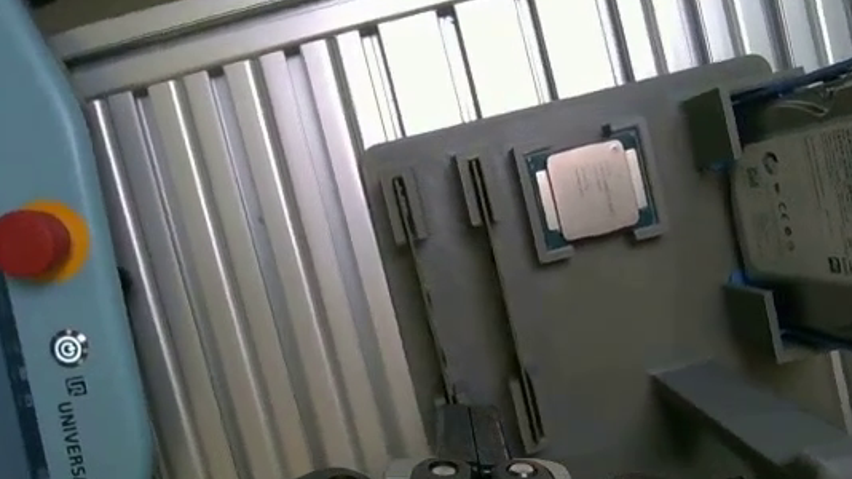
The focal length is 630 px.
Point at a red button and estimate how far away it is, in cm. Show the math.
Pixel: (29, 241)
Opposite edges: (29, 209), (29, 277)
Apparent size = 277 - 209 = 68 px
True size ~ 2.8 cm
Distance = focal length * true size / apparent size = 630 * 2.8 / 68 = 25.9 cm
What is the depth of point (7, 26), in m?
0.28
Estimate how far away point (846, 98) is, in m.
0.21
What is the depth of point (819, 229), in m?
0.24
